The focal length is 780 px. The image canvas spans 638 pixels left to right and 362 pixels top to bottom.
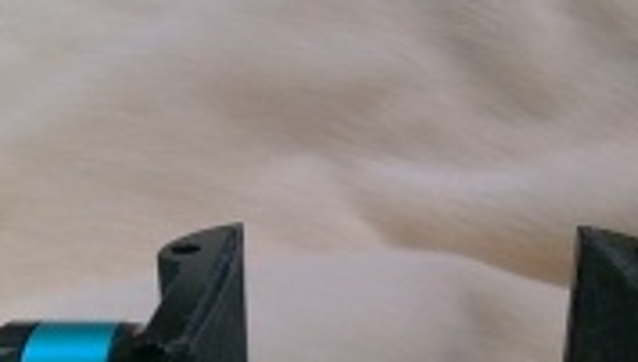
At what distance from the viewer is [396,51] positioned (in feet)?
0.868

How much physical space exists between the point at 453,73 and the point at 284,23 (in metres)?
0.060

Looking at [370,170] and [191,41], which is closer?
[370,170]

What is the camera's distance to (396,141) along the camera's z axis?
24.4 centimetres

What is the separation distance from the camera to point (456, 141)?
0.243m

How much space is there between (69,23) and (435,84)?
136mm

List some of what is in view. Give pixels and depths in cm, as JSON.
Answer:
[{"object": "towel", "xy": [345, 123], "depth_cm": 24.8}]

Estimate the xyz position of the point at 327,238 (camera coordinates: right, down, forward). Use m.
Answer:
(0.003, 0.016, 0.219)

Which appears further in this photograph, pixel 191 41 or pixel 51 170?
pixel 191 41

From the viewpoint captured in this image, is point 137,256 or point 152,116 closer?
point 137,256

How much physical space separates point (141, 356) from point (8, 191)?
0.176 meters

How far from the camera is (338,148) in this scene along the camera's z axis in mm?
243

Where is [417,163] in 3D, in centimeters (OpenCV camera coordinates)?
(3.0, -0.5, 23.8)

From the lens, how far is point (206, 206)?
227 mm

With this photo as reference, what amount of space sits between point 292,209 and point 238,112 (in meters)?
0.043

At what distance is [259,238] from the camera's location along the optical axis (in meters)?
0.219

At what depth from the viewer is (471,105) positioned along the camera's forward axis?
25.2 centimetres

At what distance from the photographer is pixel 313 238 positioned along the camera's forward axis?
219 mm
